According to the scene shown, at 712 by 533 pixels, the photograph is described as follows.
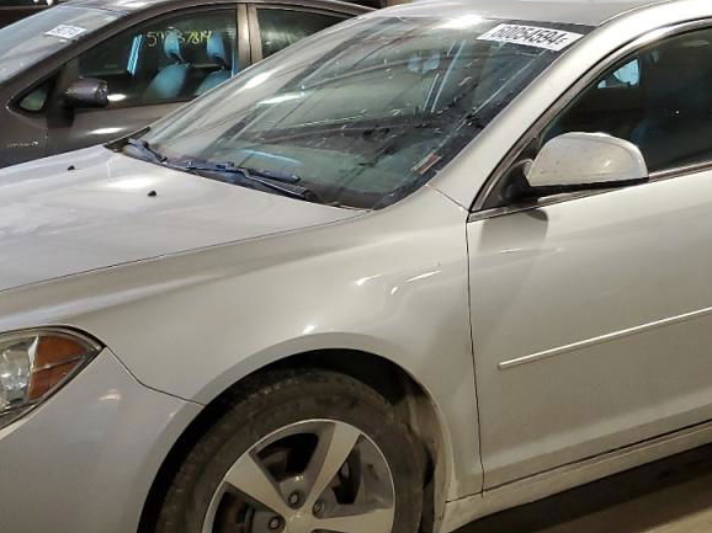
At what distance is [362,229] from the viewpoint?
2.51 metres

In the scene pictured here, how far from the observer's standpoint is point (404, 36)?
131 inches

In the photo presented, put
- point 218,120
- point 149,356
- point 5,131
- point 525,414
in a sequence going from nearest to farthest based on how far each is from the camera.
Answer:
point 149,356 → point 525,414 → point 218,120 → point 5,131

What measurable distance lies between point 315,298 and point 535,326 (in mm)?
545

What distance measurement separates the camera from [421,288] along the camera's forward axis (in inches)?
97.9

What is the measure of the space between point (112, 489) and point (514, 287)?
96cm

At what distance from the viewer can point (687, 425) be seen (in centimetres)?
298

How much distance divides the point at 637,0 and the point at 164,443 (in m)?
1.74

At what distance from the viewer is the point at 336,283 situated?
7.91ft

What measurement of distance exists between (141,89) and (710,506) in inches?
128

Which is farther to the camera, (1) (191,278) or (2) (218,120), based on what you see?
(2) (218,120)

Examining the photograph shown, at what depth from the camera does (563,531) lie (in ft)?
10.2

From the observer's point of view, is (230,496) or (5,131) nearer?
(230,496)

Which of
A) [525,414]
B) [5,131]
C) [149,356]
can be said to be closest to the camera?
[149,356]

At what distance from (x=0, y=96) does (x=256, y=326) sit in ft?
10.4

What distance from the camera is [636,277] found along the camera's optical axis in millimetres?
2759

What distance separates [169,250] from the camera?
2449 mm

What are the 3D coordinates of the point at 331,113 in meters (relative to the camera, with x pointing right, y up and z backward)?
(-0.06, 0.40, -3.14)

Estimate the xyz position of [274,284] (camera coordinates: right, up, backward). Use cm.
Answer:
(-16, -4, -236)

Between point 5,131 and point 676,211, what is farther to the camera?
point 5,131

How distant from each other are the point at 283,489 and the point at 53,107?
3130 mm

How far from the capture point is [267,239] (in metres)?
2.47

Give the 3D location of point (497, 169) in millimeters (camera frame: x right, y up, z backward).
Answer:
(315, 216, -2641)
